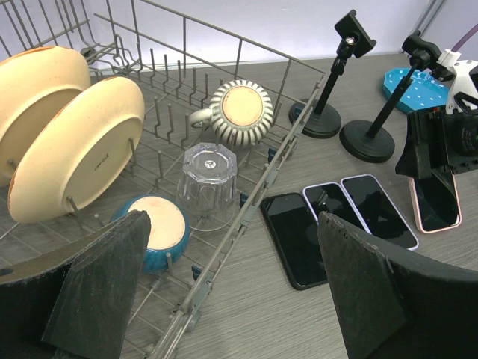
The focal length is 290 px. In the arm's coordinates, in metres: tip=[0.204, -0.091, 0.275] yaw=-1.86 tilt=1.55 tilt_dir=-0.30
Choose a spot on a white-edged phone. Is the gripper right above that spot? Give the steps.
White-edged phone: pixel (372, 202)
Spot straight below the gripper: (207, 329)
Gap right in the image ≈ 0.266 m
Gap up in the image ≈ 0.198 m
Image right, in the arm's axes = (cos(yaw), sin(yaw)) = (cos(-1.86), sin(-1.86)) = (-0.285, -0.958)
Image up, in the arm's axes = (-sin(yaw), cos(yaw)) = (0.958, -0.285)
Move = gap right × image right + gap up × image up = 0.266 × (-0.285, -0.958) + 0.198 × (0.958, -0.285) = (0.114, -0.311) m
Target = tip + move = (0.204, -0.091) + (0.114, -0.311) = (0.318, -0.402) m
Length of the move = √(0.114² + (-0.311)²) = 0.331 m
Lined up (within 0.02 m)? 0.331 ≥ 0.02, so no
